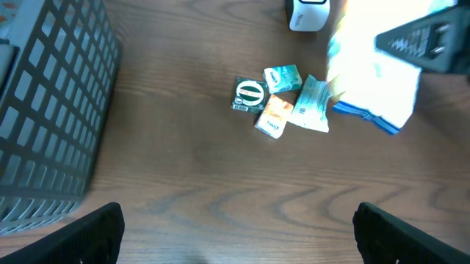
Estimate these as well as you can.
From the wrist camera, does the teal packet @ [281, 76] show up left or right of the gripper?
Right
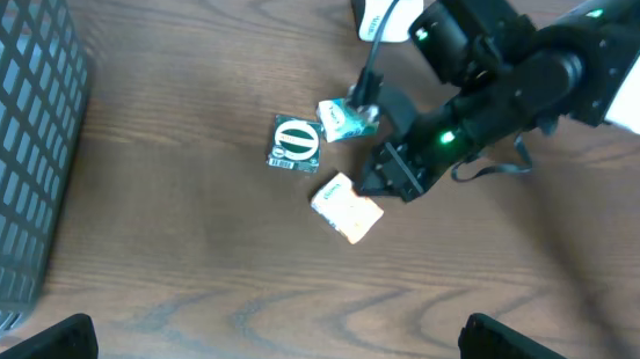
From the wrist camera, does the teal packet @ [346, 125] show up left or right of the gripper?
Right
